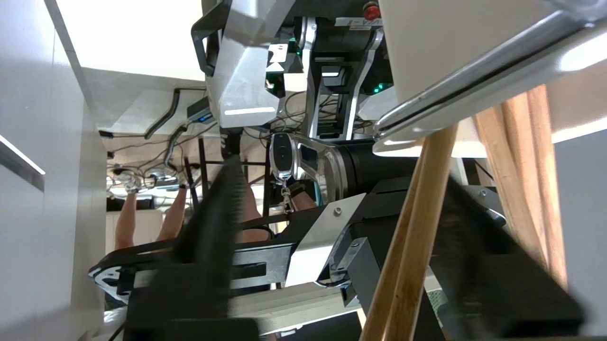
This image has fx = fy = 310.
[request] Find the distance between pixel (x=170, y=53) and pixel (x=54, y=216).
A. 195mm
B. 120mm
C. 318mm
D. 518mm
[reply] D.
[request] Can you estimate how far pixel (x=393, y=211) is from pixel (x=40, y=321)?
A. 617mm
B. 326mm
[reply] A.
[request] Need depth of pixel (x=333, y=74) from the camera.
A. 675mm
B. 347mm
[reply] A.
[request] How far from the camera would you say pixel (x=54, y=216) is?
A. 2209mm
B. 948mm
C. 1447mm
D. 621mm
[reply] D.
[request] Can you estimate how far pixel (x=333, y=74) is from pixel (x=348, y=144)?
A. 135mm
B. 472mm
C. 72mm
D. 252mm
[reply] D.
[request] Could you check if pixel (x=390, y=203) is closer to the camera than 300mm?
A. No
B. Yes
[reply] A.
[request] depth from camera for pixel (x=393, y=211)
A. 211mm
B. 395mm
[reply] B.
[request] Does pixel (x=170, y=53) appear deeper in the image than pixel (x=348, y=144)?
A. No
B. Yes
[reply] B.
